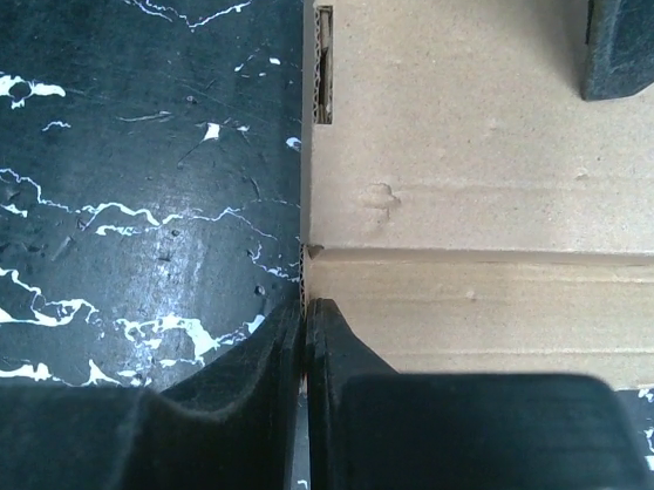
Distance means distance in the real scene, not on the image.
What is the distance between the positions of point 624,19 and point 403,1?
0.049 m

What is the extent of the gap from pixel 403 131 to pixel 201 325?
0.100 metres

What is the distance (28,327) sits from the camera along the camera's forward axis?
160mm

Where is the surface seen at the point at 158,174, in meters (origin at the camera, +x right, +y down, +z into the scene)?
(-0.060, -0.025, 0.164)

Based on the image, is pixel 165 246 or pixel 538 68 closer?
pixel 538 68

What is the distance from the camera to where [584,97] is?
122 millimetres

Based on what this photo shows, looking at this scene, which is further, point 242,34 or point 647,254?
point 242,34

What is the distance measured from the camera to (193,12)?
0.542ft

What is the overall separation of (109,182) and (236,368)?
4.28 inches

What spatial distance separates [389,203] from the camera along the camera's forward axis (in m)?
0.113

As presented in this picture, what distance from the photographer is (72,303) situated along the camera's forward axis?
162 mm

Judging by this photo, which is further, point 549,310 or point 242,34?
point 242,34

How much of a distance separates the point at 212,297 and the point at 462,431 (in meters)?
0.144

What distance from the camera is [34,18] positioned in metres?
0.161

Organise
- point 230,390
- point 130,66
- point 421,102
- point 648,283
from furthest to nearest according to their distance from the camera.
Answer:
point 130,66 → point 648,283 → point 421,102 → point 230,390

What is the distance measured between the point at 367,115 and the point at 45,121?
119 millimetres

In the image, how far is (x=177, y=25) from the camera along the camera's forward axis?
0.165m

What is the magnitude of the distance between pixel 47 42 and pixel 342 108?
118mm

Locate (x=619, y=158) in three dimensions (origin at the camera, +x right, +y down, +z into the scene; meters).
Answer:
(0.080, -0.023, 0.125)

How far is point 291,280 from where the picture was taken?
16.8 centimetres

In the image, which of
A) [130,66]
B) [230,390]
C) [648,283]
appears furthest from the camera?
[130,66]

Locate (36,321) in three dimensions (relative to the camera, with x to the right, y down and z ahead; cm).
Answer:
(-10.2, 2.7, 16.0)

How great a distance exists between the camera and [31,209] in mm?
160
